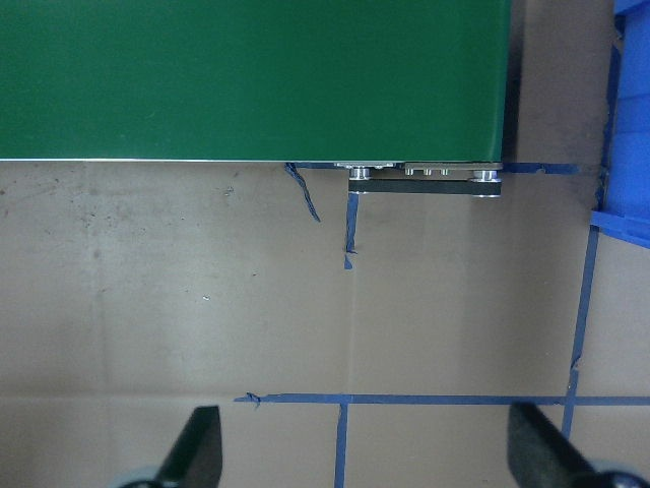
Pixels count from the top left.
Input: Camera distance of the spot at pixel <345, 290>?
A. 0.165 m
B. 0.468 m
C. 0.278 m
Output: B. 0.468 m
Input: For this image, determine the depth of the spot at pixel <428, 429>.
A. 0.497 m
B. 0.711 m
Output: A. 0.497 m
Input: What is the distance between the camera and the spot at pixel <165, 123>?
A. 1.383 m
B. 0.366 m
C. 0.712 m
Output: B. 0.366 m
